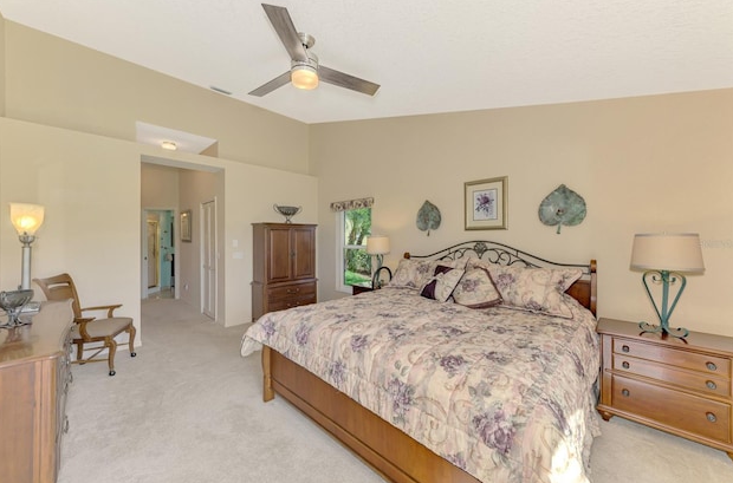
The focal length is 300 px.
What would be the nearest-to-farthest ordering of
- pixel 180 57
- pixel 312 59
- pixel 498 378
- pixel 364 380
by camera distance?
1. pixel 498 378
2. pixel 364 380
3. pixel 312 59
4. pixel 180 57

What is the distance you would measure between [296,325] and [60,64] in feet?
13.9

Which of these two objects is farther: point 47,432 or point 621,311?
point 621,311

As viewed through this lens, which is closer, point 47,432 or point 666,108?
point 47,432

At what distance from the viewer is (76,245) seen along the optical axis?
348 centimetres

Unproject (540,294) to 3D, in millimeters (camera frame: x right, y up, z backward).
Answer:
(1536, -470, -2707)

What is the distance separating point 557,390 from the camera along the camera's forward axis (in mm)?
1371

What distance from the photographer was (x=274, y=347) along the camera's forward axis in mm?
2438

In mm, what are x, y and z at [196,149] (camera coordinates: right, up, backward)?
(-2964, 1608, -5262)

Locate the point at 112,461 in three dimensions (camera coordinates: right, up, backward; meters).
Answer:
(-1.60, -1.39, -1.88)

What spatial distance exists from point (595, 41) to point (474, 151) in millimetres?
1722

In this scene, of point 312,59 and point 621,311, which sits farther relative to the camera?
point 621,311

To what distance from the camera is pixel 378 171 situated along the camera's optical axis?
4.81 metres

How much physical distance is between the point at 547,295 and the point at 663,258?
0.80 m

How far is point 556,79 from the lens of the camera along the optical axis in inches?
105

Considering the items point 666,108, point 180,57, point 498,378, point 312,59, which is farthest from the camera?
point 180,57

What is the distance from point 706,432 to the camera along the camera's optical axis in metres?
1.99

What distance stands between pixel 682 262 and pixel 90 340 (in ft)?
16.9

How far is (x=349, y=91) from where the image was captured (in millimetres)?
3560

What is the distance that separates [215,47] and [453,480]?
12.4 ft

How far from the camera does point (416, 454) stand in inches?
60.9

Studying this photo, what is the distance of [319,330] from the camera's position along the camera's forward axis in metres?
2.16

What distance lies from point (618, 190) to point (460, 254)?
1660 millimetres
